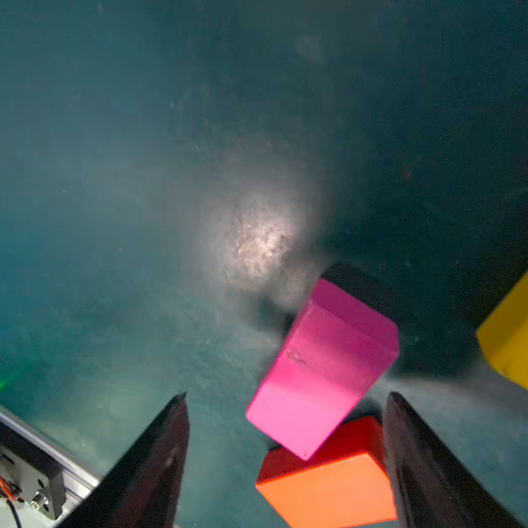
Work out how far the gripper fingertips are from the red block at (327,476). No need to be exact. 36 mm
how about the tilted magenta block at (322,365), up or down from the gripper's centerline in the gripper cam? Up
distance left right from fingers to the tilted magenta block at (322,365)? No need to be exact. Right by 13 mm
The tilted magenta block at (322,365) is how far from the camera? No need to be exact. 93 mm
